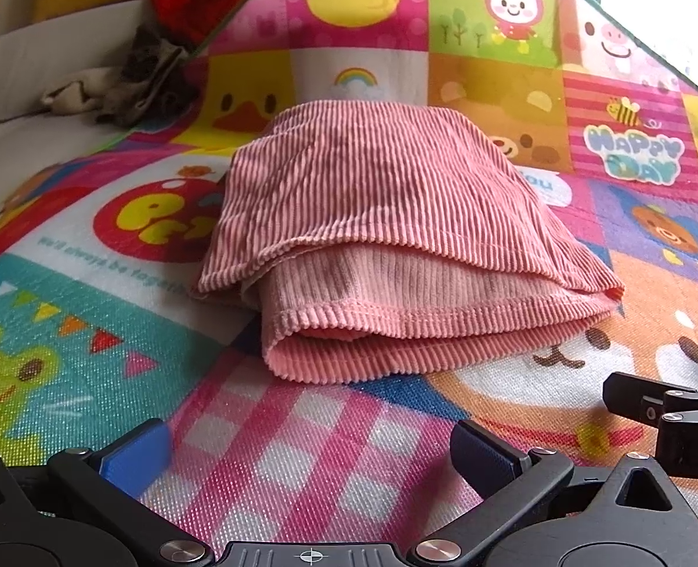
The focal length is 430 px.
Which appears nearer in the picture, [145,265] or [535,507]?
[535,507]

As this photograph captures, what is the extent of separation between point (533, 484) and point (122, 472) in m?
0.096

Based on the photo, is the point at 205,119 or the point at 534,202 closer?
the point at 534,202

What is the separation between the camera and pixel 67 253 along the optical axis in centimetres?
22.5

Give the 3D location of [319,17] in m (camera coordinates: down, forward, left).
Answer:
(-0.357, 0.500, 0.030)

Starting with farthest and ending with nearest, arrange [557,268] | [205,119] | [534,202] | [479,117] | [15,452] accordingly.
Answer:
[205,119] > [479,117] > [534,202] > [557,268] > [15,452]

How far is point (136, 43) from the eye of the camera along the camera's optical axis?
84.3 centimetres

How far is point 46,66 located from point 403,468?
1290 mm

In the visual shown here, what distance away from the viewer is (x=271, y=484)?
0.131m

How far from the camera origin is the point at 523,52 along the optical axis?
0.502 metres

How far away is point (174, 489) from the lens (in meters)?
0.126

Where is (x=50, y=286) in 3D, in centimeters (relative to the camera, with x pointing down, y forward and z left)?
(-0.1, 19.8, 16.4)

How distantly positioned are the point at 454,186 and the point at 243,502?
175 millimetres

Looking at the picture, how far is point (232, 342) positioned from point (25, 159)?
71.0 cm

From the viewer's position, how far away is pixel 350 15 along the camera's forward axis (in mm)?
493

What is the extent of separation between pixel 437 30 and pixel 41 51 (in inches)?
41.92

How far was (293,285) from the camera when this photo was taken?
17.0 centimetres

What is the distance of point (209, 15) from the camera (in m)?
0.813

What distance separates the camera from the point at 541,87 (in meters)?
0.507

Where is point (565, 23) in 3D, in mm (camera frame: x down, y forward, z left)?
(-374, 479, -314)

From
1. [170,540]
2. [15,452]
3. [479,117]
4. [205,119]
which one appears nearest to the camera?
[170,540]

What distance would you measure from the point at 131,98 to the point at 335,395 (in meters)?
0.768

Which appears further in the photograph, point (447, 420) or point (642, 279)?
point (642, 279)
